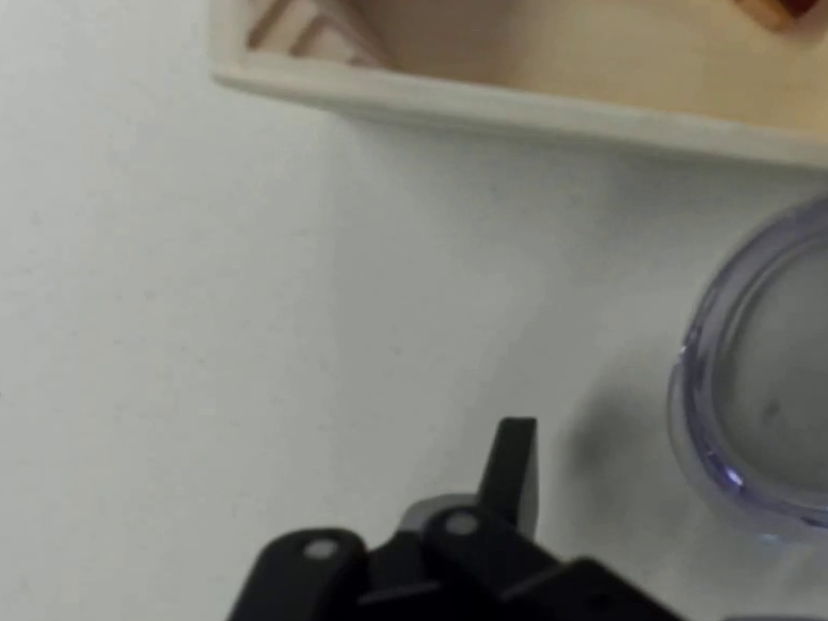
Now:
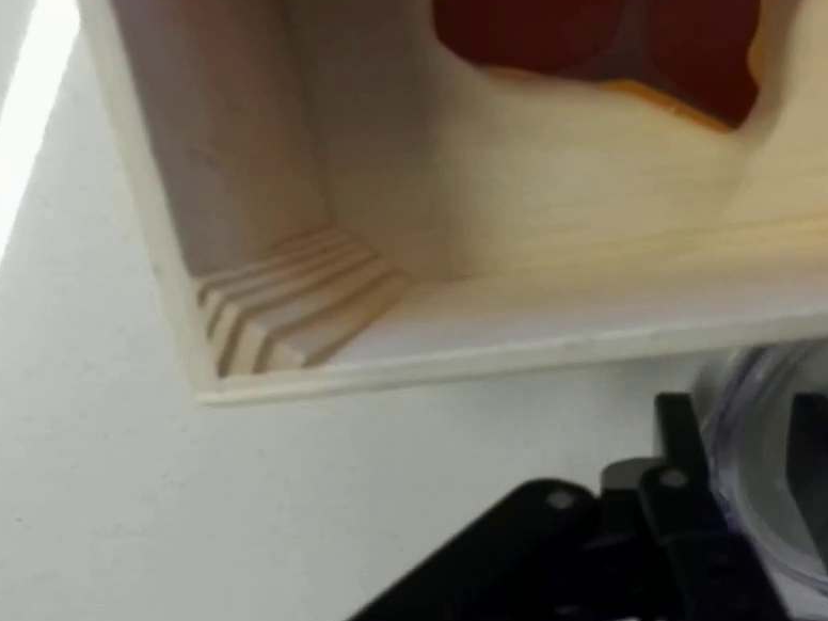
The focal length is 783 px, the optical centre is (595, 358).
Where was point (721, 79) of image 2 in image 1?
out of view
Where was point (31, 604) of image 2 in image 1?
[2, 498]
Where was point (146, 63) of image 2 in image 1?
out of view
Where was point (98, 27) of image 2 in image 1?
out of view
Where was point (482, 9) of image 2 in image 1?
out of view
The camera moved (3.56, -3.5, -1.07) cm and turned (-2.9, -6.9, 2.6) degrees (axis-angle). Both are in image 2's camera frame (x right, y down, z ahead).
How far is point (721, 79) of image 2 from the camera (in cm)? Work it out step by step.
In image 1: out of view, so can't triangulate
Depth: about 14.7 cm
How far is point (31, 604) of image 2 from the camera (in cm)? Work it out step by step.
In image 1: (2, 498)
Lens distortion: small
Corrected for the turn = (2, 498) rotated by (2.9, 6.9, -2.6) degrees = (148, 471)
Disparity in y = 471 - 604 = -133 px
Pixels from centre = 471 - 358 = 113 px
Depth = (focal length * move down - pixels from centre * move ahead) / disparity = (783 * (-3.5) - 113 * (-1.07)) / (-133) = (-2740.5 - (-120.91)) / (-133) = -2619.59 / (-133) = 19.7 cm
